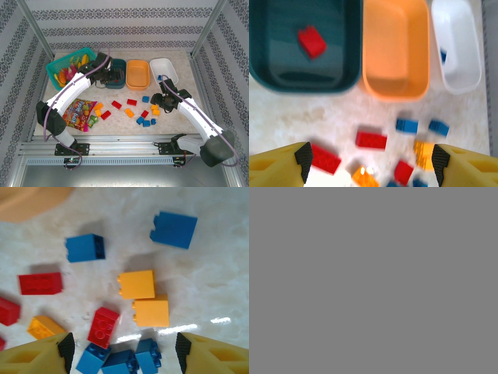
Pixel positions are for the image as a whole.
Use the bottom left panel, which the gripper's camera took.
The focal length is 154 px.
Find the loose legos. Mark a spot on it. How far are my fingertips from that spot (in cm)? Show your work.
Where the fingertips would meet: at (125, 340), depth ≈ 9.3 cm
Loose legos: at (103, 327), depth ≈ 20.7 cm
Ahead = object depth − fingertip depth = 20.7 − 9.3 = 11.4 cm
Right of the fingertips ≈ -2.9 cm
Down from the fingertips ≈ 2.6 cm
Total distance = √(ahead² + right² + down²) = √(11.4² + (-2.9)² + 2.6²) = 12.0 cm
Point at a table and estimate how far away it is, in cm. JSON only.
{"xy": [217, 284], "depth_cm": 18.2}
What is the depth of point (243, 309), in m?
0.179
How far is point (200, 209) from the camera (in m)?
0.175
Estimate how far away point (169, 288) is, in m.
0.198
